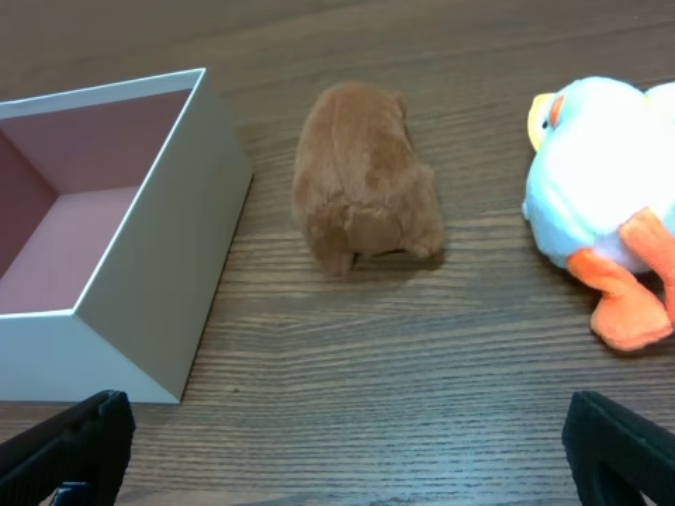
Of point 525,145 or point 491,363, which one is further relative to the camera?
point 525,145

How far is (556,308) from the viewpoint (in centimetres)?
23.6

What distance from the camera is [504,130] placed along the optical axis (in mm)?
338

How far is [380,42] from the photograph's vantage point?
468mm

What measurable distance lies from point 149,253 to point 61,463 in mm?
162

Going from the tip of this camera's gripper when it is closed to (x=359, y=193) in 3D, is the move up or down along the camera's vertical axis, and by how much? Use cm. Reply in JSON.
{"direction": "up", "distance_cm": 6.5}

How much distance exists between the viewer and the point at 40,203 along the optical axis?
0.384 meters

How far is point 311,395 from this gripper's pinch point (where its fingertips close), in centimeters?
14.6

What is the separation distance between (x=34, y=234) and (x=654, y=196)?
1.413 ft

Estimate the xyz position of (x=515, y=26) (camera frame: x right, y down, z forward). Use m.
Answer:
(0.170, -0.217, 0.430)

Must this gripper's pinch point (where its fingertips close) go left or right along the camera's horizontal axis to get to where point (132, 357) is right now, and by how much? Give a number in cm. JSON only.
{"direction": "left", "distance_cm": 9.5}

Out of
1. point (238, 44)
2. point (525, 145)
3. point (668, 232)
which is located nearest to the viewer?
point (668, 232)

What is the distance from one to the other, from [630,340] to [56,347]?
10.17 inches

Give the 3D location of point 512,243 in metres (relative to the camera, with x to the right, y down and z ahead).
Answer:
(0.104, -0.005, 0.269)

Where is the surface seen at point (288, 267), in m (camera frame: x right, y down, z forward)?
(-0.031, 0.010, 0.295)

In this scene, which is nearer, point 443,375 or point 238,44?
point 443,375

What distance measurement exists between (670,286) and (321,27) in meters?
0.456

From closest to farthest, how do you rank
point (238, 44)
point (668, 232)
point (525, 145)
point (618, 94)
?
point (668, 232) < point (618, 94) < point (525, 145) < point (238, 44)

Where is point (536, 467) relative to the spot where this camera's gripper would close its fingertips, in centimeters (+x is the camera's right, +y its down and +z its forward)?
(8.4, 5.7, 9.7)

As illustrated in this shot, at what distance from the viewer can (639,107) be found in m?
0.220

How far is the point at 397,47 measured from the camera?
0.454 metres

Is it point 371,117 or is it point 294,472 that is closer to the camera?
point 294,472

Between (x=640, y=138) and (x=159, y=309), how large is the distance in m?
0.246

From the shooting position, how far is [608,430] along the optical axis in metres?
0.078

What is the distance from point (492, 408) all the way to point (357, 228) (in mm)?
110

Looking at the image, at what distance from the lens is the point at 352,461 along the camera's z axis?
0.209 meters

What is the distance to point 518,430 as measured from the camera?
203mm
